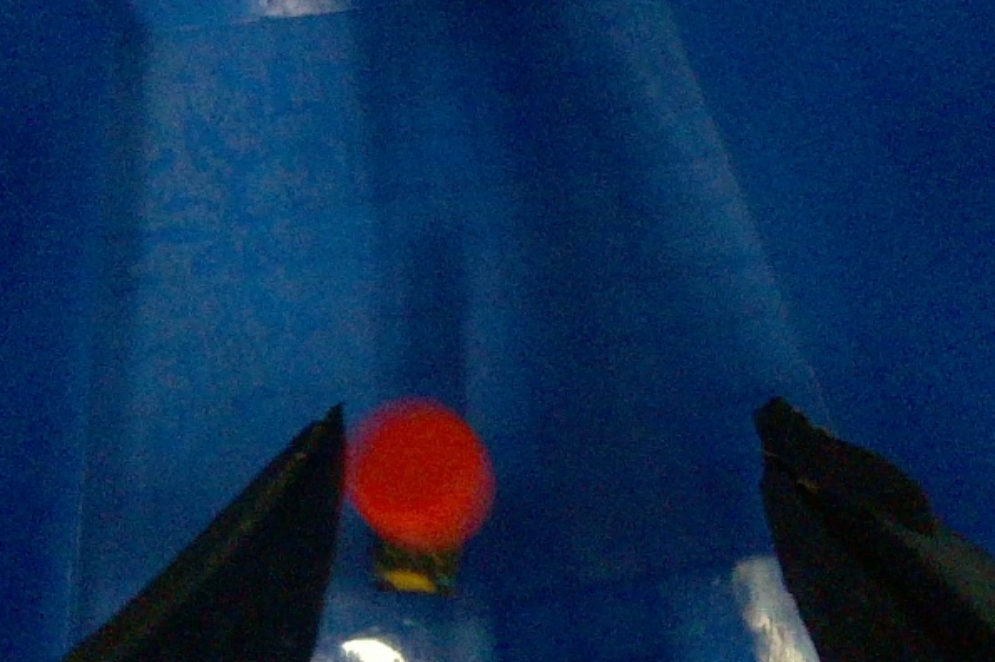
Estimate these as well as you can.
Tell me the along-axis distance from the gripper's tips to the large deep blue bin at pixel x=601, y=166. About 9.8 in, forward only.
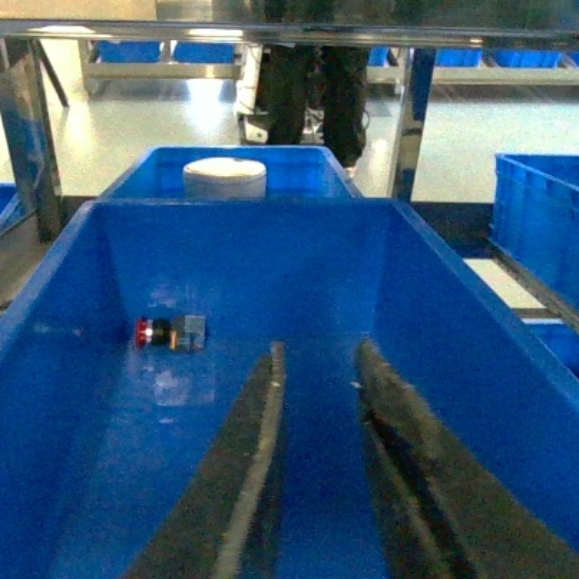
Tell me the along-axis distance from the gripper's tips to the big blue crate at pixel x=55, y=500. About 8.1 in, forward only.
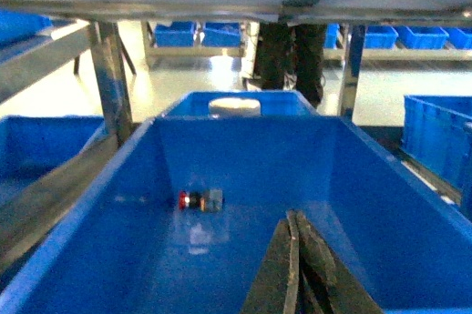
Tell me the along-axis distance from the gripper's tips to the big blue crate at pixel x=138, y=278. About 10.0 in, forward only.
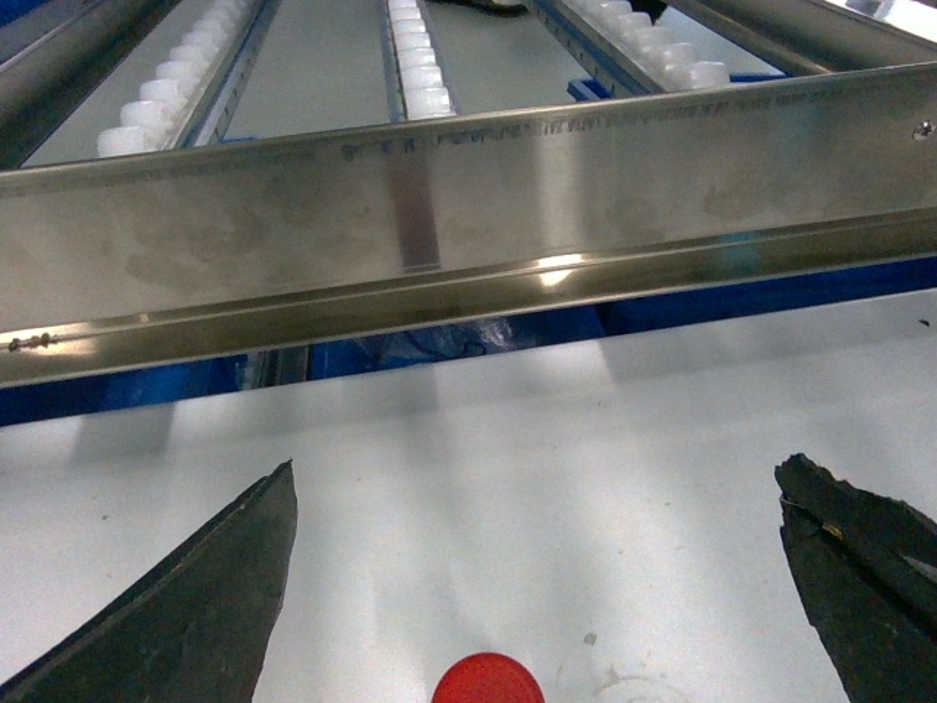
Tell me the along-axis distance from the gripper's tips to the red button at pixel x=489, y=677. About 1.7 in, forward only.
